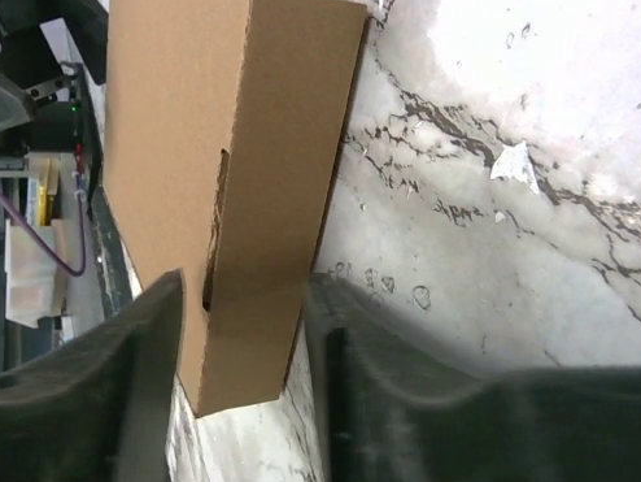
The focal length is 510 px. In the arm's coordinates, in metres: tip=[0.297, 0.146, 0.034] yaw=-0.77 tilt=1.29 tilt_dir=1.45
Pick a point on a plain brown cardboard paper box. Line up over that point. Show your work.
Plain brown cardboard paper box: at (229, 76)
Where the gripper would land: (243, 280)
Offset right in the image ≈ 0.014 m (as if seen from straight overhead; perspective puts the point's pixel left of the landing spot)
Offset up in the image ≈ 0.054 m
Image right, in the arm's axes = (cos(yaw), sin(yaw)) = (cos(-0.77), sin(-0.77)) = (0.718, -0.696)
Image up, in the arm's axes = (-sin(yaw), cos(yaw)) = (0.696, 0.718)
Move = offset right × image right + offset up × image up = 0.014 × (0.718, -0.696) + 0.054 × (0.696, 0.718) = (0.048, 0.029) m
Goal = tip + move = (0.297, 0.146) + (0.048, 0.029) = (0.345, 0.175) m
Distance to move = √(0.048² + 0.029²) = 0.056 m
Lined up before moving (within 0.02 m)? 0.056 ≥ 0.02, so no
